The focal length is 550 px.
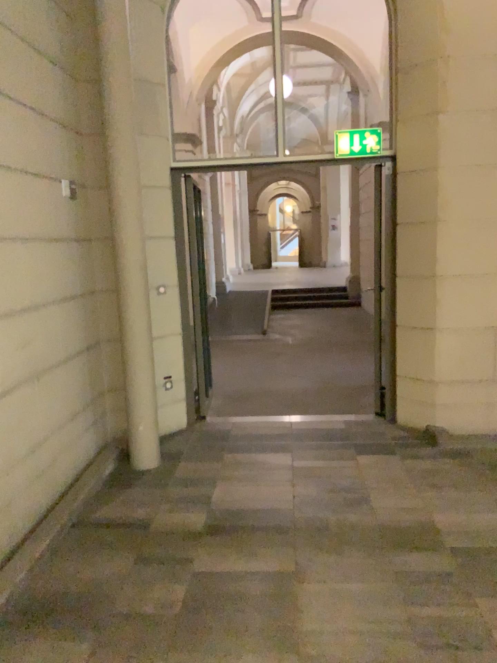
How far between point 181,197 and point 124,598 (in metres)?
3.09

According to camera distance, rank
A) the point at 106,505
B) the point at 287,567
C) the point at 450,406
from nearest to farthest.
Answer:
1. the point at 287,567
2. the point at 106,505
3. the point at 450,406

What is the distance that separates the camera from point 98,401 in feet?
13.5

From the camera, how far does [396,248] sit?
171 inches

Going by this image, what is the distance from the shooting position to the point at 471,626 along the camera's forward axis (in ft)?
7.18

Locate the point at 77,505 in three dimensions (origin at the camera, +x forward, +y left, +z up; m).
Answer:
(3.30, 1.01, -1.08)

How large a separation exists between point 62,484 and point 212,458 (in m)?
1.05

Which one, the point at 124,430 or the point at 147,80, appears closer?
the point at 147,80

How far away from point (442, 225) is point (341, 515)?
2.28m

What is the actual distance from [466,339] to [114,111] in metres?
3.01

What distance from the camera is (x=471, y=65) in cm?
394

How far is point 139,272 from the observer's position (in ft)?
12.2

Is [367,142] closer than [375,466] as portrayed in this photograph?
No

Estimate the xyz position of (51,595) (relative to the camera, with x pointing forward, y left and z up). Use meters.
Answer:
(2.49, 0.88, -1.22)

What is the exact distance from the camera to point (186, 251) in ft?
15.4

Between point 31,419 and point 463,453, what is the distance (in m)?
2.85

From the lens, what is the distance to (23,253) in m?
3.11

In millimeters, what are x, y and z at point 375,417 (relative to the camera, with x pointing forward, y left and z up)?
(4660, -1076, -780)

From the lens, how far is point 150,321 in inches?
154

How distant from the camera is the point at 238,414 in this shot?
4938mm

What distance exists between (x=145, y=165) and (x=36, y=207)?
2.63 feet

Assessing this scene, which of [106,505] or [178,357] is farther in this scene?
[178,357]

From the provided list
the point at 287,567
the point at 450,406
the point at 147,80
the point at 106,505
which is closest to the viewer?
the point at 287,567
